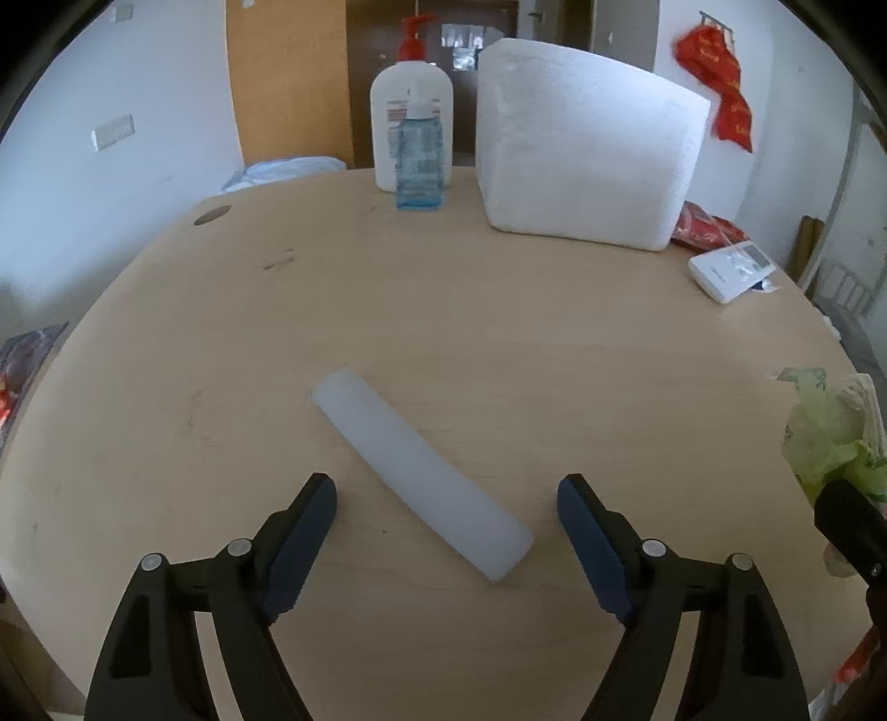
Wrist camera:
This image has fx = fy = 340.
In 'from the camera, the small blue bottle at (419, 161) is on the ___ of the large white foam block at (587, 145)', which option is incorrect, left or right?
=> right
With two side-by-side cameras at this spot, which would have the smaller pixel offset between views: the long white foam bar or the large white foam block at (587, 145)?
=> the large white foam block
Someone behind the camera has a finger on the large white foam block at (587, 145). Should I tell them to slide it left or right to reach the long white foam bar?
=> left
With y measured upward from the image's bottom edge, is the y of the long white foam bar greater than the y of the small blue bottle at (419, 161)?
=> no
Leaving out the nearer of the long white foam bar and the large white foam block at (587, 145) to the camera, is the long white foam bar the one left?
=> no
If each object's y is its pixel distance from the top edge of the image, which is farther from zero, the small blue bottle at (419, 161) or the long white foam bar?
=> the long white foam bar
